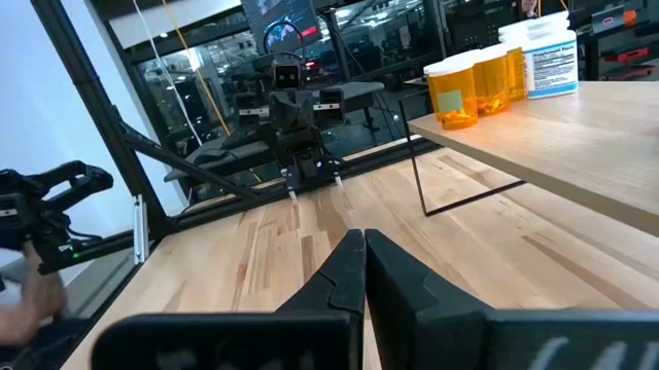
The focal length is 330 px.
Please report the distance between the lens and the spot at (396,76). (in feet) Roughly is fine.
12 feet
Could you check if the spot at (12,122) is closer to the camera than 4 feet? Yes or no?
no
What's the additional depth of the spot at (399,41) compared with the spot at (38,260) (feet)? Roughly is fine.
9 feet
what is distance of the spot at (421,45) to the camera
(in feet) Roughly is fine.
11 feet
Find the distance between the spot at (575,16) and the camera. (in feet) Roughly is fine.
8 feet
Give me the range from the camera to the spot at (89,125). (in feet) Roughly is fine.
9 feet
